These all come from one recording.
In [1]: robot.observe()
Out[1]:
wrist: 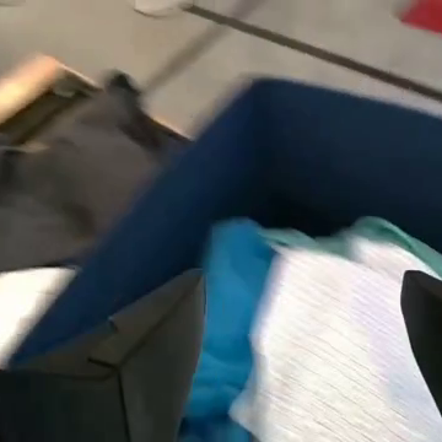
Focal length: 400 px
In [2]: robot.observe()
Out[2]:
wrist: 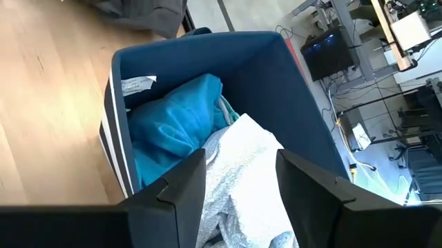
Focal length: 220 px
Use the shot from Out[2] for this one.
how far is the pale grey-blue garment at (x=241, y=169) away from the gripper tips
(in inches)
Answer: Approx. 5.0 inches
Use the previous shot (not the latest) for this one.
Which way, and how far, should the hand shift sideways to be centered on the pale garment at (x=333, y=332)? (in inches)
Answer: Right 1.1 inches
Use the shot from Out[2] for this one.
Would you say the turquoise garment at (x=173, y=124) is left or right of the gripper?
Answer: Left
